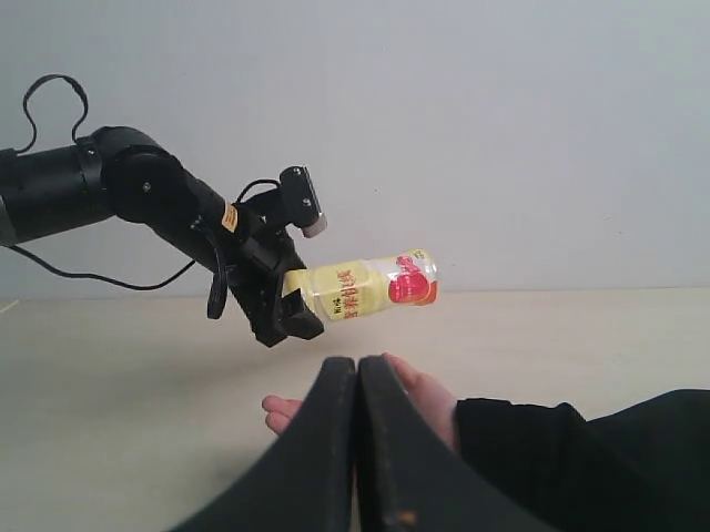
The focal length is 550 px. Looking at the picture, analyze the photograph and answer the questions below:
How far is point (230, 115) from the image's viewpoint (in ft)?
2.458

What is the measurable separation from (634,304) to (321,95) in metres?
0.480

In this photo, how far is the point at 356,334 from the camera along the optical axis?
742 millimetres

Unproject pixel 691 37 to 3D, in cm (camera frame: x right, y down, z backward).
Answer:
(36.1, -22.2, -58.9)

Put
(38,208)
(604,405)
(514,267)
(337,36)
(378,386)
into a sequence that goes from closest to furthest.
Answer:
(378,386) → (38,208) → (604,405) → (337,36) → (514,267)

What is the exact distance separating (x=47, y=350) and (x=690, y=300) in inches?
35.26

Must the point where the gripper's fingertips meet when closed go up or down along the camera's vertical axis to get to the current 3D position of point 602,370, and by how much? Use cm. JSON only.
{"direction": "down", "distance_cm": 10.4}

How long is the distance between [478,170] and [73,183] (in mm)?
482

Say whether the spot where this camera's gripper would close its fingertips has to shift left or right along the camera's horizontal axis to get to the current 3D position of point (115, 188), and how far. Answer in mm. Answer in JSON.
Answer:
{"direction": "left", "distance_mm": 177}

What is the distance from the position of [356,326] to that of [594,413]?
1.061 feet

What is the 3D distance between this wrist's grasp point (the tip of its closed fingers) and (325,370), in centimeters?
1.6

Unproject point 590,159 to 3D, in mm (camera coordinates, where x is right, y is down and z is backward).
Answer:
(290, -105, -673)

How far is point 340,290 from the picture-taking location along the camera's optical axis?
1.606 feet

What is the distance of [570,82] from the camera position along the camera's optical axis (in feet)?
2.088

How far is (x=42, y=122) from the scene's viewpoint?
32.25 inches

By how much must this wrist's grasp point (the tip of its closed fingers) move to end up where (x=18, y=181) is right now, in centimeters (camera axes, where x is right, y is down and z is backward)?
(-23.5, -7.6, -26.8)

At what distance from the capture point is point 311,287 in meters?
0.487

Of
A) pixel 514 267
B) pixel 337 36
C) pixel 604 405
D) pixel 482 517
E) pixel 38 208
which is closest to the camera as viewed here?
pixel 482 517

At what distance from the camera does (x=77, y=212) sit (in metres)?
0.409

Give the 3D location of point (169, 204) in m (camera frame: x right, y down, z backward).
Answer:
(-0.145, -0.032, -0.432)

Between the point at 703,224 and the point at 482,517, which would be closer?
the point at 482,517

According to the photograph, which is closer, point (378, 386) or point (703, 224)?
point (378, 386)

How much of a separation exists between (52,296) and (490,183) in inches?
31.14

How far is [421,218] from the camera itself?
0.763m

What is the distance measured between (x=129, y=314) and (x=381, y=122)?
0.522m

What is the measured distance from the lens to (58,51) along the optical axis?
760mm

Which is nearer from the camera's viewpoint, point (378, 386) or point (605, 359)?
point (378, 386)
